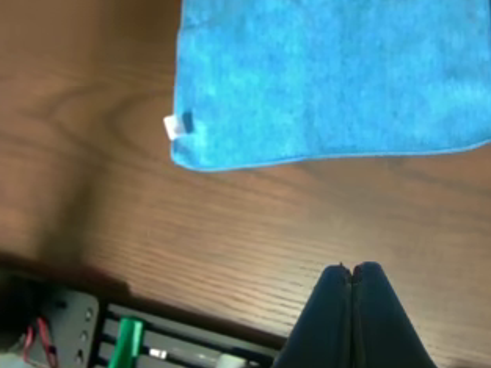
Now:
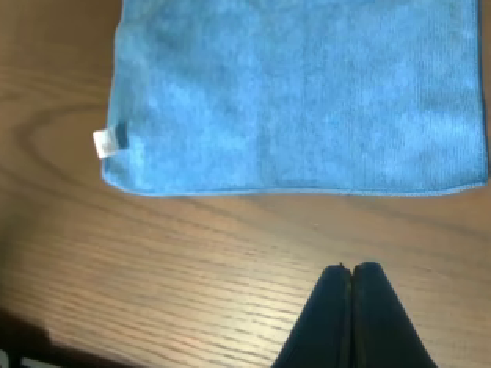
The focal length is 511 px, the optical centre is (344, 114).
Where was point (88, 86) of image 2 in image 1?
[164, 76]
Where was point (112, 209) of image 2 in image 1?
[184, 180]
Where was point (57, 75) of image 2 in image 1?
[137, 67]
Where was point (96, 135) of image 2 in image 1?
[166, 120]
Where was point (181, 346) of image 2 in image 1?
[242, 297]
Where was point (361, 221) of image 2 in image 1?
[400, 187]
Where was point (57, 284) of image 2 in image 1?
[136, 244]
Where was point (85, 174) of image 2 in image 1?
[161, 151]
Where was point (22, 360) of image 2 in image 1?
[109, 306]
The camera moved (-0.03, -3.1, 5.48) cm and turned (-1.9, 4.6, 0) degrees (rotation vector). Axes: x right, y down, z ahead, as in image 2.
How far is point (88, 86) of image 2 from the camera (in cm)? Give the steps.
In image 1: (164, 76)
Lens distortion: small
Corrected for the turn = (164, 76) rotated by (1.9, -4.6, 0) degrees = (116, 57)
Parallax in y = 57 - 86 = -29 px
Pixels from centre = 57 - 114 = -57 px
Depth = (focal length × move down - pixels from centre × move ahead) / parallax = (511 × (-3.1) - (-57) × 5.48) / (-29) = (-1584.1 - (-312.36)) / (-29) = -1271.74 / (-29) = 43.9 cm
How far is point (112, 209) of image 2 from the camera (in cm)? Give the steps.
In image 1: (184, 180)
Lens distortion: small
Corrected for the turn = (184, 180) rotated by (1.9, -4.6, 0) degrees = (138, 164)
Parallax in y = 164 - 209 = -45 px
Pixels from centre = 164 - 114 = 50 px
Depth = (focal length × move down - pixels from centre × move ahead) / parallax = (511 × (-3.1) - 50 × 5.48) / (-45) = (-1584.1 - 274) / (-45) = -1858.1 / (-45) = 41.3 cm
